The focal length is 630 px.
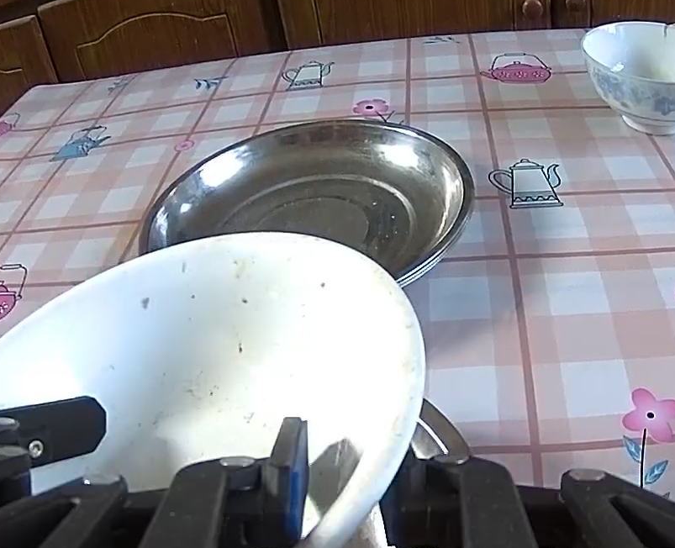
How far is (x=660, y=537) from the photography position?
0.070 meters

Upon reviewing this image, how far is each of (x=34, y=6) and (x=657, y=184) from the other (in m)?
0.913

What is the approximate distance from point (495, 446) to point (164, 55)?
81.2cm

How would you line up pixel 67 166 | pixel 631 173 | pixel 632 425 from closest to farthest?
1. pixel 632 425
2. pixel 631 173
3. pixel 67 166

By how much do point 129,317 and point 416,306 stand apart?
0.190 meters

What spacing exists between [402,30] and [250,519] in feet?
2.652

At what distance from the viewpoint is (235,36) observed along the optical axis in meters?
0.858

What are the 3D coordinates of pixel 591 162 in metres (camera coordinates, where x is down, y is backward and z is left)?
(-0.083, -0.433, -0.188)

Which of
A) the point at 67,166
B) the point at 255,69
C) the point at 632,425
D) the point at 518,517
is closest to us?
the point at 518,517

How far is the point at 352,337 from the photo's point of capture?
0.512 feet

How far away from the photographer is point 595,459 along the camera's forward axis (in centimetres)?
25.5

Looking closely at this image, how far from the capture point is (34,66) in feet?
2.989

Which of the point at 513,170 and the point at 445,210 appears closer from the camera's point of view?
the point at 445,210

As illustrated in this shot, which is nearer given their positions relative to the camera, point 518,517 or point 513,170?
point 518,517

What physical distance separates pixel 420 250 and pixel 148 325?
0.205 metres

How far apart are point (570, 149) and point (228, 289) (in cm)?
35.3

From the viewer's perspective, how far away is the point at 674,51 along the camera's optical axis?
0.463 meters

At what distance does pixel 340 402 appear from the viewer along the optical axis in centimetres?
15.6

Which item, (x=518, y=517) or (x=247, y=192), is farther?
(x=247, y=192)

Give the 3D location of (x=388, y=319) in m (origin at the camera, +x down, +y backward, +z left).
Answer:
(0.010, -0.139, -0.011)

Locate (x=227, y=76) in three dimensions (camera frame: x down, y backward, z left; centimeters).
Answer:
(-21.5, -65.3, 12.0)

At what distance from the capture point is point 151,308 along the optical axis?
0.193 meters

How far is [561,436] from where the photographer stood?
0.267m
